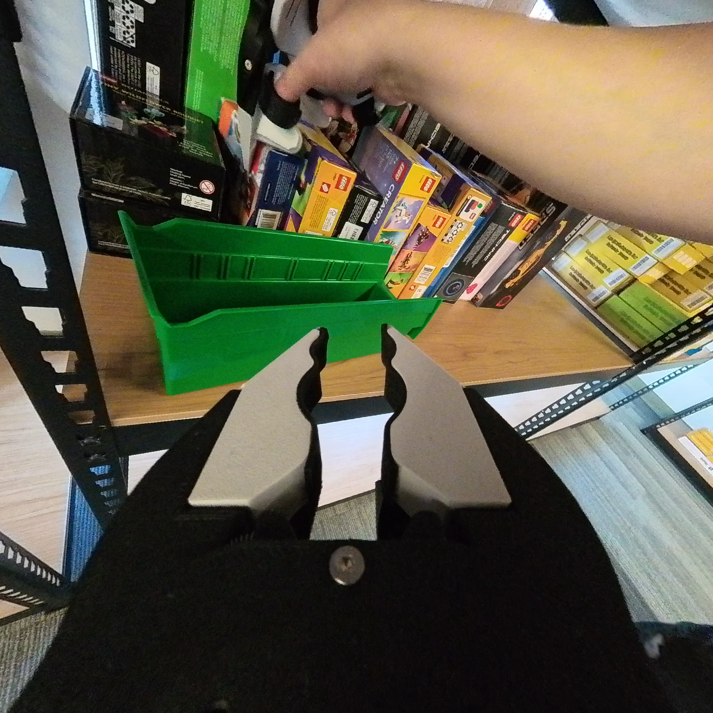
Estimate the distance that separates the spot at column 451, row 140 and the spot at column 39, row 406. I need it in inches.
around 26.0 in
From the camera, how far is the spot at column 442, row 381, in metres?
around 0.097 m
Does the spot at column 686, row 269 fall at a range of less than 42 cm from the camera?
no
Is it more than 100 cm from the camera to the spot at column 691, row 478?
yes
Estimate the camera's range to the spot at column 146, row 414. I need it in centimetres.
around 22.6 cm
